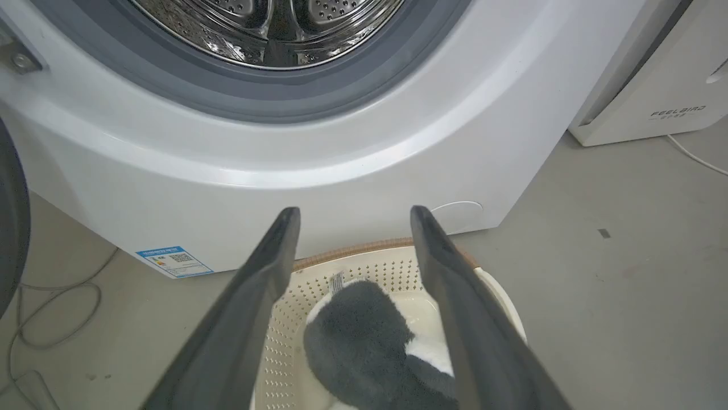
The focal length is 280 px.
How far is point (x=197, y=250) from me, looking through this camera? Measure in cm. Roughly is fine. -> 42 centimetres
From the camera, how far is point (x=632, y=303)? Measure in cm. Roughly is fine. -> 44 centimetres
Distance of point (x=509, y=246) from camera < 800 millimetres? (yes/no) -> yes
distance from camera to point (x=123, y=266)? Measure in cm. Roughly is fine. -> 55 centimetres
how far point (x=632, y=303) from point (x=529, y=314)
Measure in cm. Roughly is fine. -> 18 centimetres
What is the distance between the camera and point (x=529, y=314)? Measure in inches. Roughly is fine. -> 18 inches
